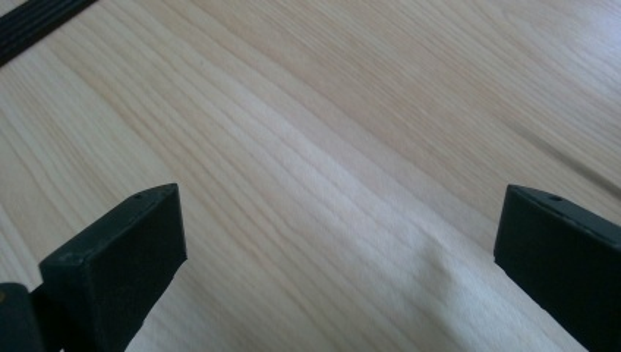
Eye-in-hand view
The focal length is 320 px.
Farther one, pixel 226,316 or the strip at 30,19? strip at 30,19
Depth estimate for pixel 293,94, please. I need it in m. 0.156
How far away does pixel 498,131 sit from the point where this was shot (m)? 0.142
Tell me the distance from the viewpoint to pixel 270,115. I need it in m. 0.153
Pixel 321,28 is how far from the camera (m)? 0.171
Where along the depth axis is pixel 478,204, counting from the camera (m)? 0.130
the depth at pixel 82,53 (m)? 0.176
